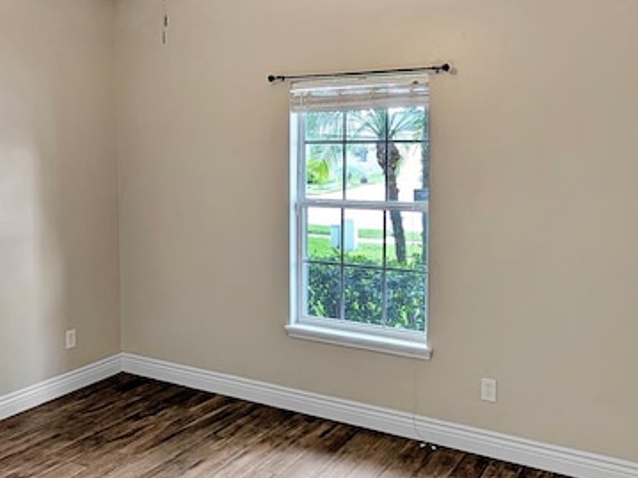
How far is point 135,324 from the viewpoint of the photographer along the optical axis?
176 inches

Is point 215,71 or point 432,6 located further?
point 215,71

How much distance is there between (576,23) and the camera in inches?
117

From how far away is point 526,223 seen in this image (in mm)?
3193

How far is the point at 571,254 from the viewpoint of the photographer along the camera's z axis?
10.2ft

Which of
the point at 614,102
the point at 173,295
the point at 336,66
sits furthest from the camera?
the point at 173,295

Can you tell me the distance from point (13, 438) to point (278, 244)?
5.80 ft

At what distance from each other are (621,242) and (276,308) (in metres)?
1.88

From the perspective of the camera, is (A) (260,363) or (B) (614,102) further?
(A) (260,363)

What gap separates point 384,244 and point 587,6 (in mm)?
1518

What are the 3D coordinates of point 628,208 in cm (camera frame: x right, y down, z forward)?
(134, -14, 298)

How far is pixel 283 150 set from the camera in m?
3.80

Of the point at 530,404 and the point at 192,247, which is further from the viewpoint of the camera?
the point at 192,247

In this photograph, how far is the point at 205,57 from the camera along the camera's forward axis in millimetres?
3970

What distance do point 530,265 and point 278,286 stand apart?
1.43 m

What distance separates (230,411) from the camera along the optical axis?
3.95 meters

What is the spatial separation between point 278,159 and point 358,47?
777mm

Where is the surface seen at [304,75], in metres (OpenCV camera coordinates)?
(-0.08, -0.91, 3.66)

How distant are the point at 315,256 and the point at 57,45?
2.00m

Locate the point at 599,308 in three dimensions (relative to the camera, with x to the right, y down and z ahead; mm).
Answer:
(1260, 309, 3088)

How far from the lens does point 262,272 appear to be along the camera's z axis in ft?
13.0

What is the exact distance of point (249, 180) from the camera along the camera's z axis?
12.8 feet

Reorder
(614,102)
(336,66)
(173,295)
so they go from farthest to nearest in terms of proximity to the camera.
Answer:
(173,295) > (336,66) > (614,102)
